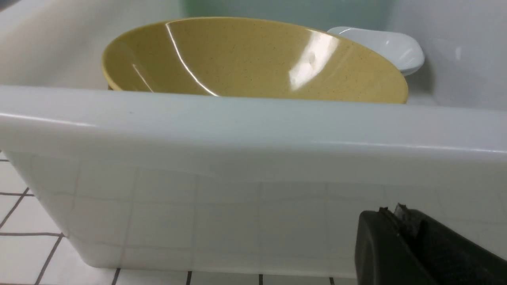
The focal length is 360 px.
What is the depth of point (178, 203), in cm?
18.3
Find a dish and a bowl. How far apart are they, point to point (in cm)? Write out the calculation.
Dish: at (388, 45), depth ≈ 49.3 cm
Bowl: at (253, 59), depth ≈ 36.7 cm
Difference in the image plane ≈ 19.2 cm
Depth difference = 49.3 - 36.7 = 12.6 cm
Straight-line distance = √(difference in the image plane² + depth difference²) = √(19.2² + 12.6²) = 23.0 cm
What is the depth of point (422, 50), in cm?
48.1
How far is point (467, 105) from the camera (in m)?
0.376
